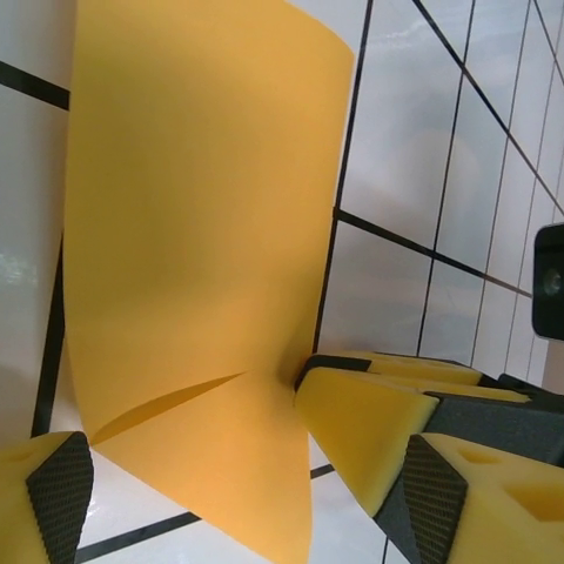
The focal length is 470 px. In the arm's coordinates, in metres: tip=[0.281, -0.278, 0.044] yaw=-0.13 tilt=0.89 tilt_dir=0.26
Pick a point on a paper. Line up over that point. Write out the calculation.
Paper: at (210, 102)
Where the gripper would land: (146, 408)
Error right in the picture ≈ 0.020 m
Error up in the picture ≈ 0.075 m
Picture right, in the arm's axes = (cos(yaw), sin(yaw)) = (cos(-0.13), sin(-0.13)) = (0.992, -0.130)
Picture up, in the arm's axes = (-sin(yaw), cos(yaw)) = (0.130, 0.992)
Move = error right × picture right + error up × picture up = 0.020 × (0.992, -0.130) + 0.075 × (0.130, 0.992) = (0.030, 0.072) m
Goal = tip + move = (0.281, -0.278) + (0.030, 0.072) = (0.311, -0.206) m
Distance to move = √(0.030² + 0.072²) = 0.078 m
Lined up before moving (within 0.02 m)? 0.078 ≥ 0.02, so no
